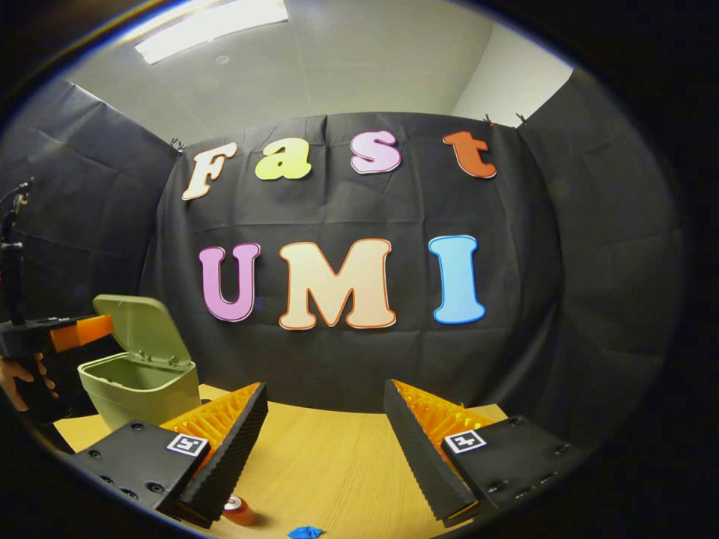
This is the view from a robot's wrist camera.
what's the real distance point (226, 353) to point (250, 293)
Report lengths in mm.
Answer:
Approximately 264 millimeters.
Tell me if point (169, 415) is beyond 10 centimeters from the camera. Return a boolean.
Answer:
true
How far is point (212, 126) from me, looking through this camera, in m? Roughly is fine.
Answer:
The camera is 1.81 meters from point (212, 126).
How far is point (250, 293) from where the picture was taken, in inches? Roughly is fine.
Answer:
That's 28 inches.
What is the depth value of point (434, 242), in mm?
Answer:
Estimated at 704 millimeters.
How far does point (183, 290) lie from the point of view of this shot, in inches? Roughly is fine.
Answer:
Point (183, 290) sits about 29 inches away.
